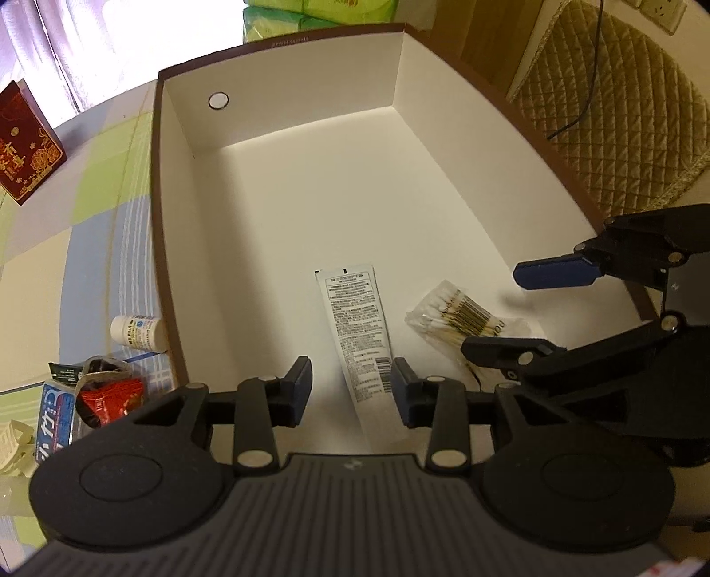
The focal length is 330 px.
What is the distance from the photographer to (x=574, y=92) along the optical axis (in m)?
0.469

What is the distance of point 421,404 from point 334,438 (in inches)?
5.15

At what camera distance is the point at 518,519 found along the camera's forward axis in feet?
0.132

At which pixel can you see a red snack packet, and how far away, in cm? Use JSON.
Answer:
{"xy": [111, 395], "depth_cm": 17.4}

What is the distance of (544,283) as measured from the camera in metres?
0.190

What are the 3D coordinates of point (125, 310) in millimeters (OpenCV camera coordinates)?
(-201, 23, 242)

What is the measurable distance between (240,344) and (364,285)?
0.341ft

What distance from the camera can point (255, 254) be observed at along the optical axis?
0.267 m

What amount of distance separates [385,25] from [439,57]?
0.229ft

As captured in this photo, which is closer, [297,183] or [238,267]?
[238,267]

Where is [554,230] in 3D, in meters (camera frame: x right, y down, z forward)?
(0.145, -0.039, 0.204)

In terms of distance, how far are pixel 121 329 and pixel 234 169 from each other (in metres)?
0.187

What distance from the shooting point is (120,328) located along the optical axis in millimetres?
211

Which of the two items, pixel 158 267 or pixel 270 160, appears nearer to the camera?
pixel 158 267

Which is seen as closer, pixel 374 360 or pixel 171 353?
pixel 171 353

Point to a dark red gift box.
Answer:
(27,142)

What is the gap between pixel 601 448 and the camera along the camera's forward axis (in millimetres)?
52

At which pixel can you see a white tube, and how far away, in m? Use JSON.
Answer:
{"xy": [360, 342], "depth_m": 0.225}

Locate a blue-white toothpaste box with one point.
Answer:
[56,415]

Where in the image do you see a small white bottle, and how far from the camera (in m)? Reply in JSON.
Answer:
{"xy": [136, 331], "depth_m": 0.210}

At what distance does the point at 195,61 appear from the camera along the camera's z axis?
0.217 metres

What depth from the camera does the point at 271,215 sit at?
284 mm
